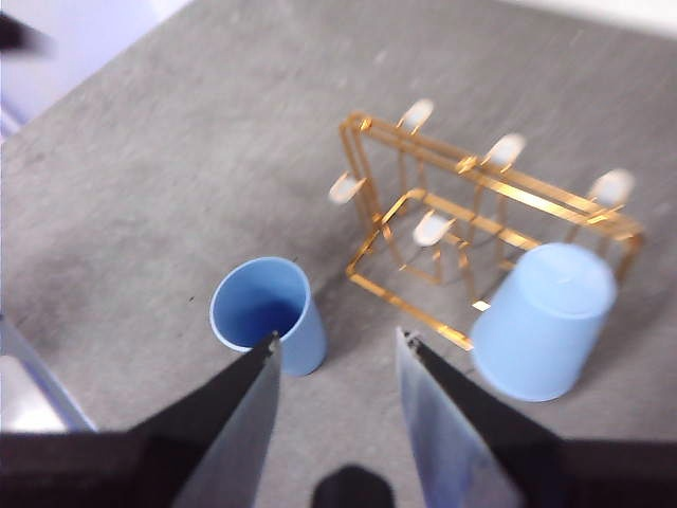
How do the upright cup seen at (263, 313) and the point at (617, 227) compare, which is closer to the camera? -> point at (617, 227)
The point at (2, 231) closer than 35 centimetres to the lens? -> nope
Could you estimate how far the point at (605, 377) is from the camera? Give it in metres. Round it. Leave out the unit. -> 0.40
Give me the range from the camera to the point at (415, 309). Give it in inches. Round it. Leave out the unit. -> 18
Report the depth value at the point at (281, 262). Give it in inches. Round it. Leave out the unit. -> 16
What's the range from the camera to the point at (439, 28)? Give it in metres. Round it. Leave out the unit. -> 0.68
